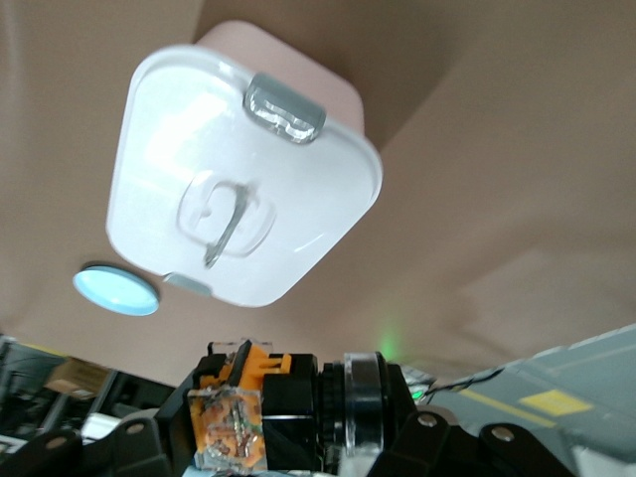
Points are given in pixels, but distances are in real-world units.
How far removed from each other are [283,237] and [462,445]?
33.6cm

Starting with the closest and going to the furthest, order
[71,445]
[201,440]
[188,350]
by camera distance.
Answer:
[71,445] < [201,440] < [188,350]

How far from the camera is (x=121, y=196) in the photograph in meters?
0.41

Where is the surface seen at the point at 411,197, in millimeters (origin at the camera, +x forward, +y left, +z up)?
(565, -135, 63)

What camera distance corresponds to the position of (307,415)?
121mm

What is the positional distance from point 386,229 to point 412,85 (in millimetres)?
244

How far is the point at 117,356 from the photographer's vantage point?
1.25 meters

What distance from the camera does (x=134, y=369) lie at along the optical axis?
1.32m

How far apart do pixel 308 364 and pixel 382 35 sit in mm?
377

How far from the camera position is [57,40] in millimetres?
448

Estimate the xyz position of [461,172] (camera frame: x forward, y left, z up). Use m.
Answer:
(0.522, -0.192, 0.092)

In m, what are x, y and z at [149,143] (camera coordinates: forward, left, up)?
(0.350, 0.156, 0.088)

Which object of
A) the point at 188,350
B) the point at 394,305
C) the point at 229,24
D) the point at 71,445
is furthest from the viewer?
the point at 188,350

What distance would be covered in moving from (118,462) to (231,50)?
1.063ft

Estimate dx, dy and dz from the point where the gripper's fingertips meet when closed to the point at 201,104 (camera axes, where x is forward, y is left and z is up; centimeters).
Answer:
(14.9, 8.6, 17.0)

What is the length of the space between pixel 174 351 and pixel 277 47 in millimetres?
996

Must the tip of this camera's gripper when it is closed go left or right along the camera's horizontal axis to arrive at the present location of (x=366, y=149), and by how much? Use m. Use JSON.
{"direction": "right", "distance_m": 0.051}

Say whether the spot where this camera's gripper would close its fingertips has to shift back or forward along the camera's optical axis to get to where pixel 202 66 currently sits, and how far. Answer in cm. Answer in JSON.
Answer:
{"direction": "forward", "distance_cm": 12.7}

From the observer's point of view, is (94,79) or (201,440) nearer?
(201,440)

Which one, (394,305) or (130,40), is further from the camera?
(394,305)

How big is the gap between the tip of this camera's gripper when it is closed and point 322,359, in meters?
0.92

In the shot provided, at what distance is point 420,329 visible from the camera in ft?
2.80

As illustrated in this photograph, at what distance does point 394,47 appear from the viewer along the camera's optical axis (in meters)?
0.41

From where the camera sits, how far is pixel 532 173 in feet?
1.66

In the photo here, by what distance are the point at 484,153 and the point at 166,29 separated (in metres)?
0.41

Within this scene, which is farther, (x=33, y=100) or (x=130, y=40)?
(x=33, y=100)

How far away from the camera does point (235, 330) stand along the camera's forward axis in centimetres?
97.9
